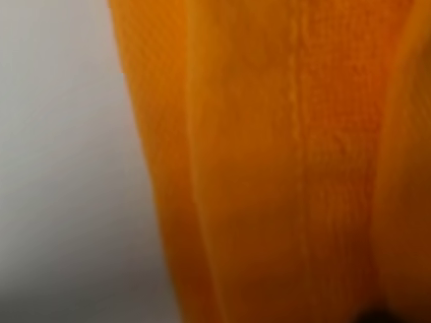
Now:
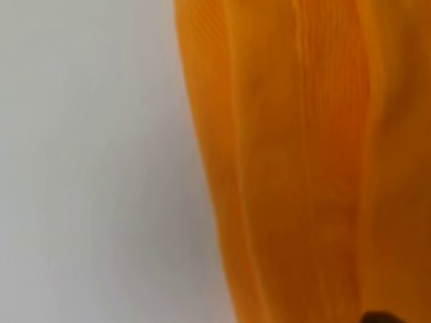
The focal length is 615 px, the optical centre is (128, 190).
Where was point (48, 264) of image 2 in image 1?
out of view
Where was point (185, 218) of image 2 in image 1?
[115, 166]
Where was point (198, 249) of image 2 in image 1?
[134, 210]
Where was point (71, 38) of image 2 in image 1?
out of view
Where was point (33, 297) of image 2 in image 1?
out of view
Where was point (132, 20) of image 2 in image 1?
out of view
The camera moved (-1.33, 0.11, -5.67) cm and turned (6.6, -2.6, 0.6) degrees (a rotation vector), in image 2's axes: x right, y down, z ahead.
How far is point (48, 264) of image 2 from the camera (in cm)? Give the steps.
In image 1: out of view, so can't triangulate
Estimated depth ≈ 17.6 cm
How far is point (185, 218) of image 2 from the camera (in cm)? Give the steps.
In image 1: (115, 166)
Lens distortion: small
Corrected for the turn = (115, 166) rotated by (-6.6, 2.6, -0.6) degrees = (143, 237)
Disparity in x = 143 - 185 = -42 px
Pixels from centre = 143 - 128 = 15 px
Depth = (focal length × move right - pixels from centre × move ahead) / disparity = (615 × (-1.33) - 15 × (-5.67)) / (-42) = (-817.95 - (-85.05)) / (-42) = -732.9 / (-42) = 17.4 cm
